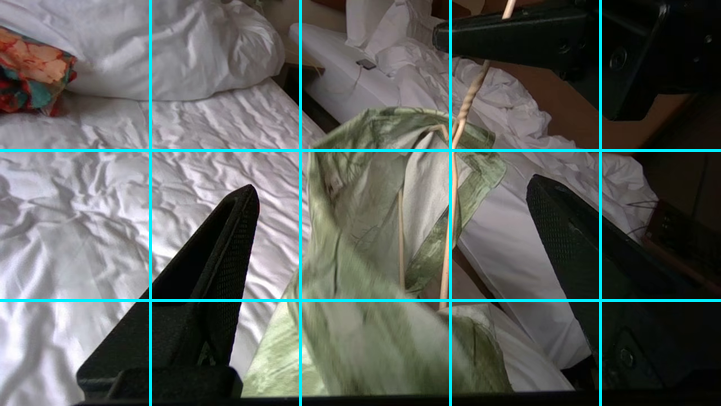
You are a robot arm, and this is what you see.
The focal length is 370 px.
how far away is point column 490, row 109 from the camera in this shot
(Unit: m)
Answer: around 1.68m
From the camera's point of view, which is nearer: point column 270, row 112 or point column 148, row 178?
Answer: point column 148, row 178
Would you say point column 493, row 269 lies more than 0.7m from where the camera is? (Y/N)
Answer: Y
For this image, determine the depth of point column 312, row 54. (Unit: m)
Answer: around 1.85m
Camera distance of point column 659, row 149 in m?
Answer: around 2.19m
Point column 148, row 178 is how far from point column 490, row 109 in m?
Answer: around 1.48m
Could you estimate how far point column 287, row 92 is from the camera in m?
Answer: around 2.00m
